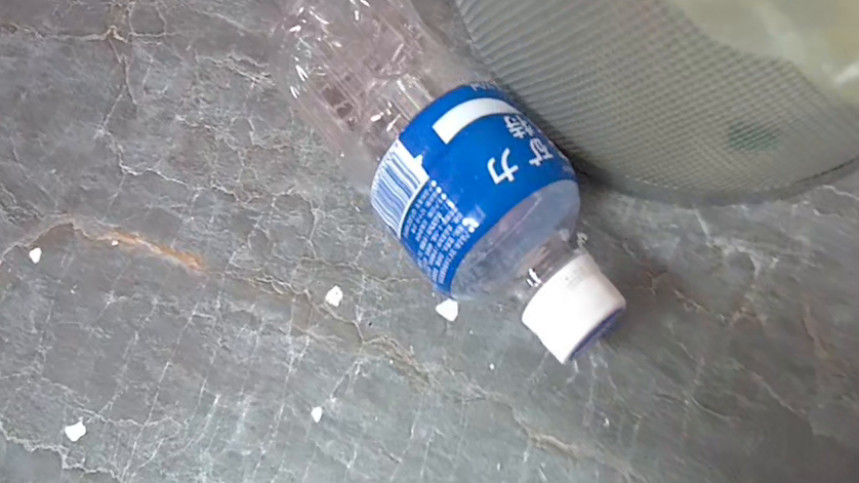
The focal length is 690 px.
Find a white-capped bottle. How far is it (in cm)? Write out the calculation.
Pixel: (464, 179)
Opposite edges: (379, 219), (516, 106)
Apparent size = sqrt((516 - 379)**2 + (219 - 106)**2) = 178 px
Real size ~ 6.0 cm
Depth = focal length * real size / apparent size = 690 * 6.0 / 178 = 23.3 cm
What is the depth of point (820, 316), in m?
0.257
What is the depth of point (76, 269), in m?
0.306
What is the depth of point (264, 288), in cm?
29.0
